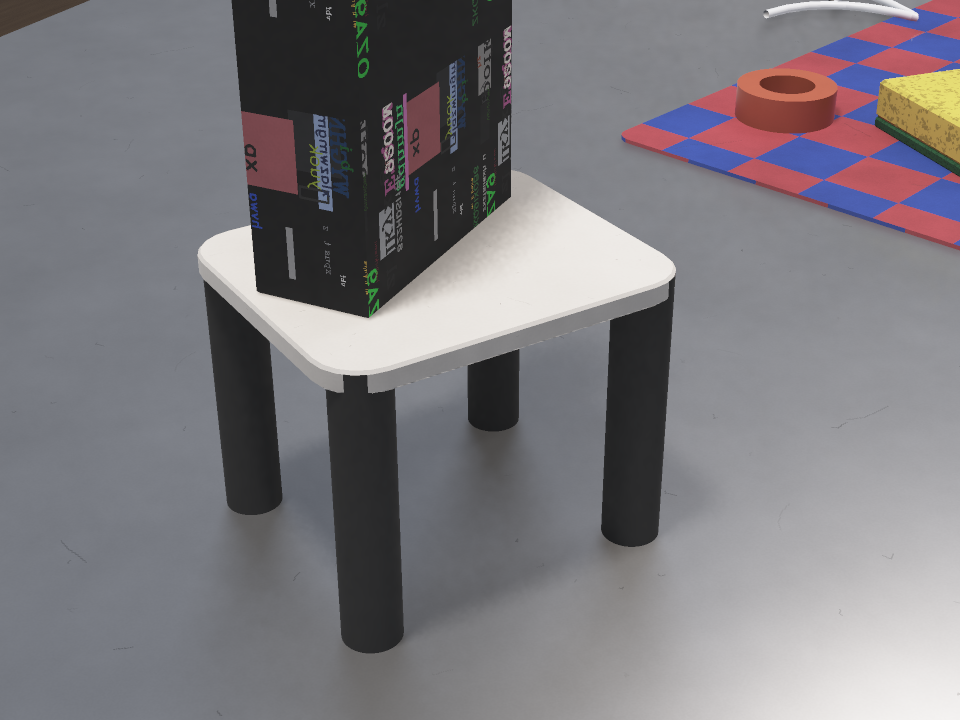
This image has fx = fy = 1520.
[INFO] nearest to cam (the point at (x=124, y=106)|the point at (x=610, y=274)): the point at (x=610, y=274)
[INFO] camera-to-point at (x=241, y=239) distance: 0.50 metres
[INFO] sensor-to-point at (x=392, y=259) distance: 0.46 metres
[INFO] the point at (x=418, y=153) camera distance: 0.46 metres
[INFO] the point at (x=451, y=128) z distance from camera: 0.48 metres
